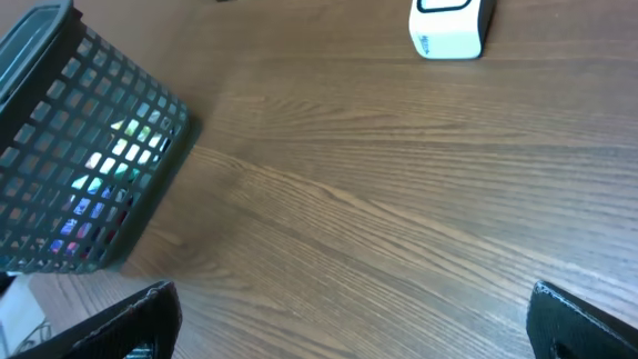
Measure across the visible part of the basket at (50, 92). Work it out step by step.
Real size: about 37.7 cm
Edges: (96, 32), (96, 269)
Apparent size = 269 - 32 = 237 px
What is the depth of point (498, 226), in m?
0.362
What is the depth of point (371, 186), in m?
0.459
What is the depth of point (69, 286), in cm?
71.7
